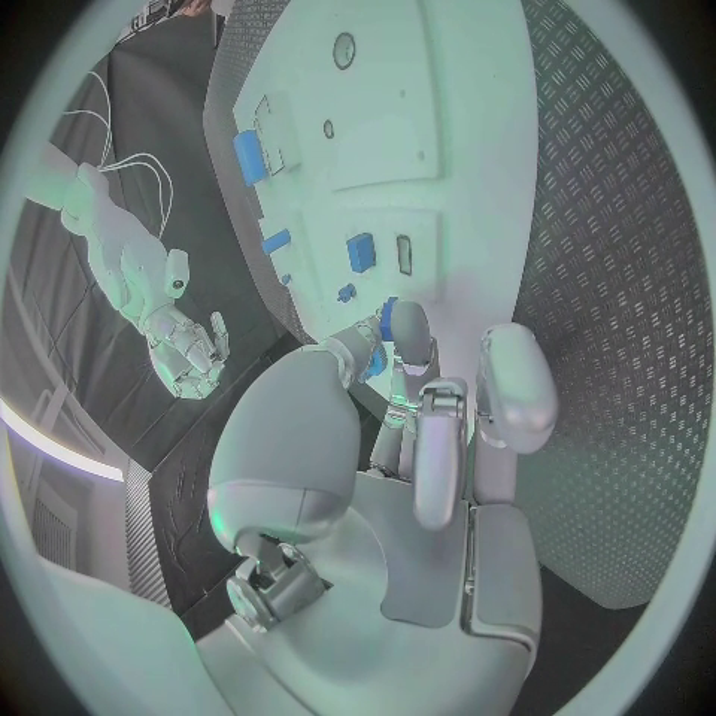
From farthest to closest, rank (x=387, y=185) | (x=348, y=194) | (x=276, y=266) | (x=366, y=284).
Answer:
1. (x=276, y=266)
2. (x=366, y=284)
3. (x=348, y=194)
4. (x=387, y=185)

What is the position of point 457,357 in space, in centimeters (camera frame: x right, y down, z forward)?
(7.8, -0.1, 15.4)

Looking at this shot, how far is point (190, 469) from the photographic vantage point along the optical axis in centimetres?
81.9

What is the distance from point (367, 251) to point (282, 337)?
49.24 inches

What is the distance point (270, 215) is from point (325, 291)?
0.144 metres

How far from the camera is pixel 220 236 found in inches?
34.02

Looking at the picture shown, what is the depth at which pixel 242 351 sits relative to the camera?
1.142m

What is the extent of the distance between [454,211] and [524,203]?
40 millimetres

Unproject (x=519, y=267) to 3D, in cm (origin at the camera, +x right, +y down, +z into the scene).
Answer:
(8.7, -4.0, 8.7)

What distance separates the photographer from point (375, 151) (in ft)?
0.347

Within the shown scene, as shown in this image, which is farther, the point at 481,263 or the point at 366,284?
the point at 366,284

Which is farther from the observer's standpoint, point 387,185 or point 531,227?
point 387,185

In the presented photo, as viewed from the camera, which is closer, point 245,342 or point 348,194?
point 348,194

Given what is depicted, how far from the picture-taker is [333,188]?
14.9cm

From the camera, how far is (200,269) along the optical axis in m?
0.843

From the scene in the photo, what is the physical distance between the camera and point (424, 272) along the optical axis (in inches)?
5.14

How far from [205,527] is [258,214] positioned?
106.6 centimetres

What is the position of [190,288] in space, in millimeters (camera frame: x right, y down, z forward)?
(-906, -297, 825)

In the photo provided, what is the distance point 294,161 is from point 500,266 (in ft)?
0.649

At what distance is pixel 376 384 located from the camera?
0.941 feet

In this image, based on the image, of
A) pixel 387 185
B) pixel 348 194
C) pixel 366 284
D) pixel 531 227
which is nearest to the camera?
pixel 531 227

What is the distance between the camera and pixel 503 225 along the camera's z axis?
0.272ft

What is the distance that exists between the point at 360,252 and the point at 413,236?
4.2cm
